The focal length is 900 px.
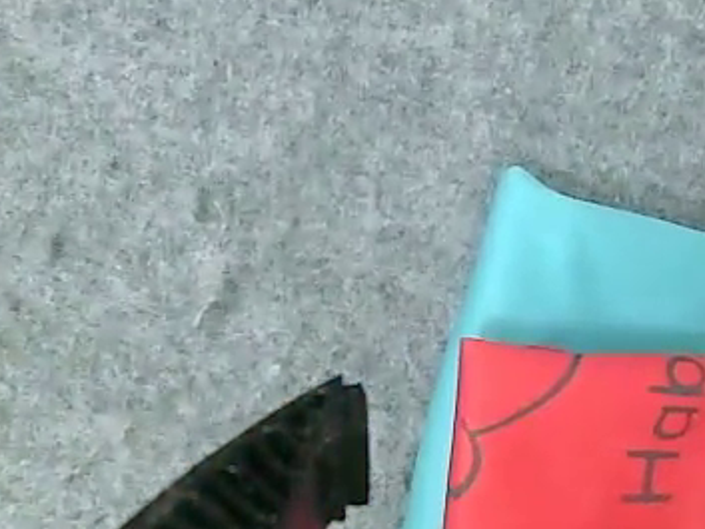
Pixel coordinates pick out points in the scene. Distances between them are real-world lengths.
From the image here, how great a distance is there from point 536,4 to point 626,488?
0.149m

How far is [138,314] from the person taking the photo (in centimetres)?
27.9

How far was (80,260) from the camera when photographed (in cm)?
27.8

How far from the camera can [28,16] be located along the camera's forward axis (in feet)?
0.901

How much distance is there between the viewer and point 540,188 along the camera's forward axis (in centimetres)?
26.5

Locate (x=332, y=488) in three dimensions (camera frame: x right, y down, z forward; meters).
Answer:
(-0.003, 0.031, 0.124)

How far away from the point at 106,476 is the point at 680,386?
6.82 inches

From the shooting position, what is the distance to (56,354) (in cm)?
27.9

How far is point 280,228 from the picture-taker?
27.9cm

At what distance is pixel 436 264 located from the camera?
0.282 m

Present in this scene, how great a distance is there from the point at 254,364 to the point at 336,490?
0.520ft

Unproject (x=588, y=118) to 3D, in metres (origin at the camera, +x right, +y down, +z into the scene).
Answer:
(0.074, -0.046, 0.281)

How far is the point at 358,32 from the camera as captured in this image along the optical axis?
0.277 meters

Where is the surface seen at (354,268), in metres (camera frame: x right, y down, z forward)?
(0.001, 0.001, 0.281)

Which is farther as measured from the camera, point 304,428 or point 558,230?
point 558,230

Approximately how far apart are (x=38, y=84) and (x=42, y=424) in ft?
0.330

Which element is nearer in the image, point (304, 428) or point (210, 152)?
point (304, 428)

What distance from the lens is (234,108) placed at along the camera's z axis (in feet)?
0.910

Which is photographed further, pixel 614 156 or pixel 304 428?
pixel 614 156

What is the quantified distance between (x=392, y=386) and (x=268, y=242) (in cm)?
5.9

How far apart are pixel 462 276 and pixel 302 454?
0.172 meters
